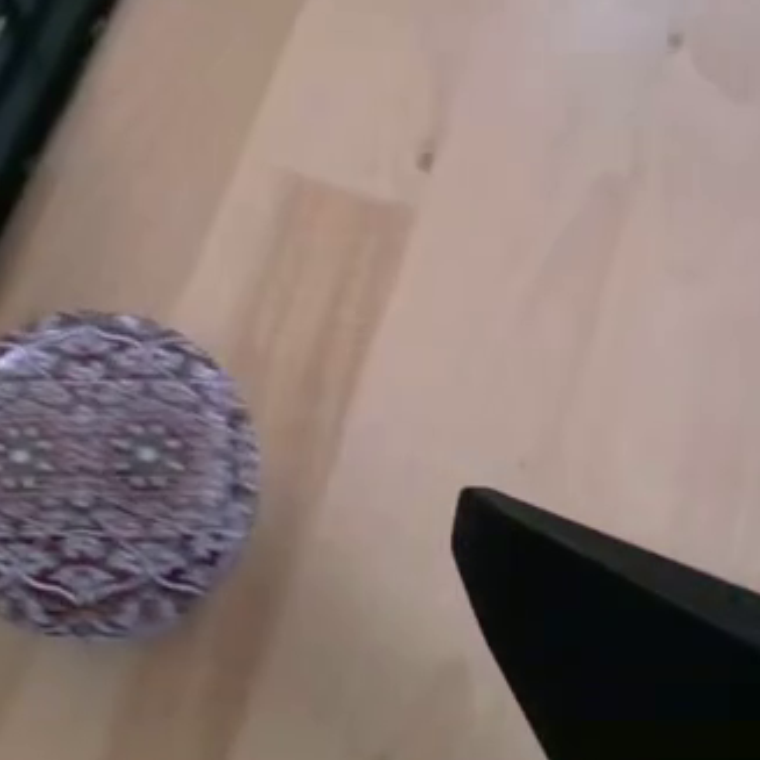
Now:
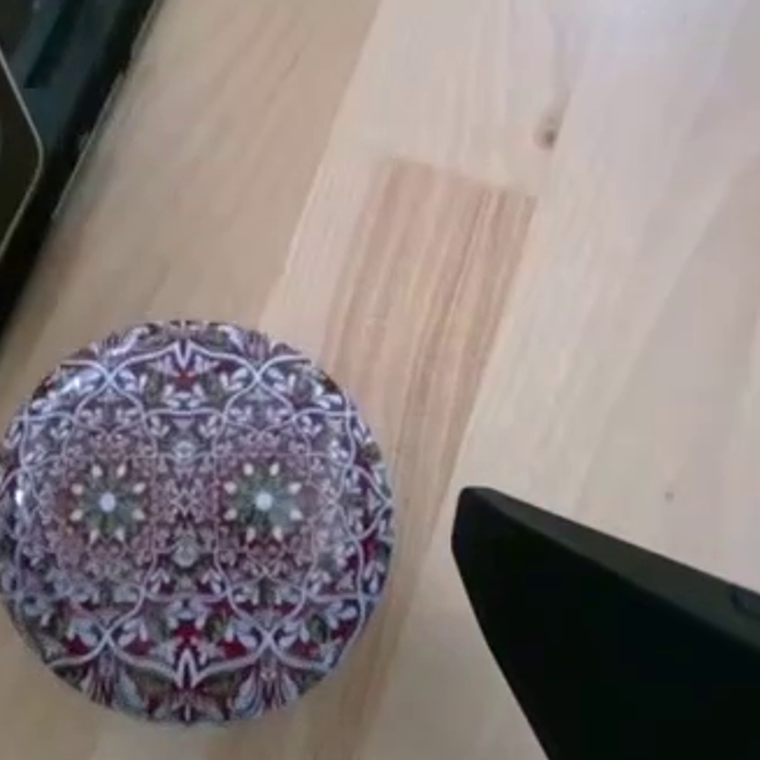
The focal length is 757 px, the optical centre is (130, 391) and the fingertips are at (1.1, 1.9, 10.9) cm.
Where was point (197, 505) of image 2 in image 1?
[94, 458]
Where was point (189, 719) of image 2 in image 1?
[84, 633]
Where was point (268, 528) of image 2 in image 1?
[151, 476]
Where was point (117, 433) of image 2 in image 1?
[29, 400]
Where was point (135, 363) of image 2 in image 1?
[47, 344]
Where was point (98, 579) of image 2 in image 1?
[11, 519]
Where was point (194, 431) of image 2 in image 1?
[92, 398]
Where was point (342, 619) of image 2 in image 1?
[211, 550]
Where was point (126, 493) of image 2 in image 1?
[36, 449]
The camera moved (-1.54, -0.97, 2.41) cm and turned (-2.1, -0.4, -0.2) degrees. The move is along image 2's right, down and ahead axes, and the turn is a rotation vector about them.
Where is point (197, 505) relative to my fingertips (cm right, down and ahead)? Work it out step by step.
Match in image 1: (94, 458)
Lens distortion: small
With the camera's turn undone = (94, 458) rotated by (2.1, 0.4, 0.2) degrees = (99, 430)
Parallax in x = 99 - 197 = -98 px
Pixels from centre = 99 - 130 = -31 px
Depth = (focal length * move right - pixels from centre * move ahead) / parallax = (757 * (-1.54) - (-31) * 2.41) / (-98) = (-1165.78 - (-74.71)) / (-98) = -1091.07 / (-98) = 11.1 cm
Right of the camera = (x - centre x) * depth / focal length = (197 - 130) * 11.1 / 757 = 1.0 cm
Down from the camera = (y - centre y) * depth / focal length = (505 - 391) * 11.1 / 757 = 1.7 cm
From the fingertips = (right, down, depth) - fingertips = (1.0, 1.7, 11.1) - (1.1, 1.9, 10.9) = (-0.1, -0.2, 0.2) cm
Between the fingers? yes
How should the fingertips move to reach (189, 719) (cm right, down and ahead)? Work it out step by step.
Match in image 1: (84, 633)
Lens distortion: small
With the camera's turn undone = (84, 633) rotated by (2.1, 0.4, 0.2) degrees = (89, 603)
Parallax in y = 603 - 719 = -116 px
Pixels from centre = 603 - 391 = 212 px
Depth = (focal length * move down - pixels from centre * move ahead) / parallax = (757 * (-0.97) - 212 * 2.41) / (-116) = (-734.29 - 510.92) / (-116) = -1245.21 / (-116) = 10.7 cm
Right of the camera = (x - centre x) * depth / focal length = (189 - 130) * 10.7 / 757 = 0.8 cm
Down from the camera = (y - centre y) * depth / focal length = (719 - 391) * 10.7 / 757 = 4.6 cm
From the fingertips = (right, down, depth) - fingertips = (0.8, 4.6, 10.7) - (1.1, 1.9, 10.9) = (-0.3, 2.7, -0.2) cm
Between the fingers? no
